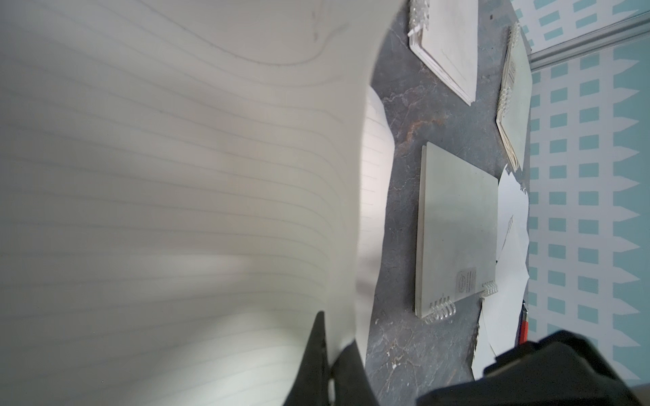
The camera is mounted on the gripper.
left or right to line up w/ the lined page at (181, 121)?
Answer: It's left for the lined page at (181, 121).
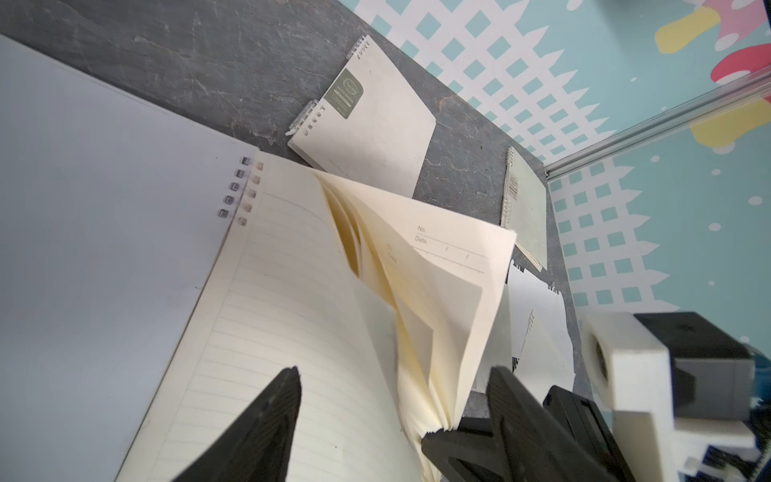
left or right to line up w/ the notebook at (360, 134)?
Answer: It's left for the notebook at (360, 134).
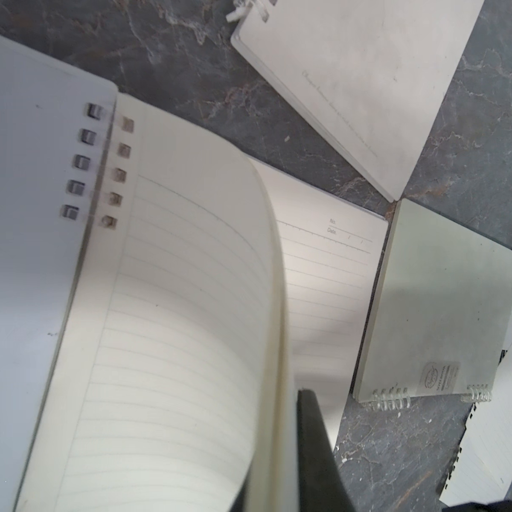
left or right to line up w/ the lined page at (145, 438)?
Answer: It's left for the lined page at (145, 438).
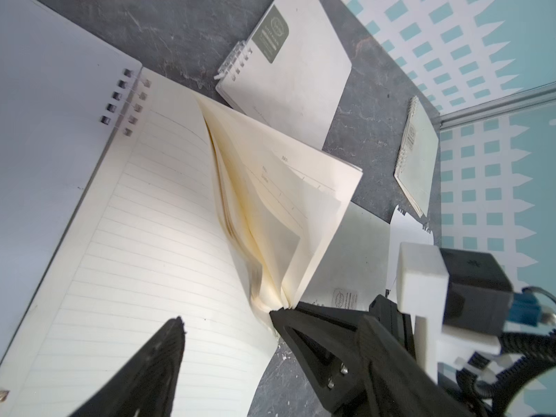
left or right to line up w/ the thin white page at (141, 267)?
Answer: It's left for the thin white page at (141, 267).
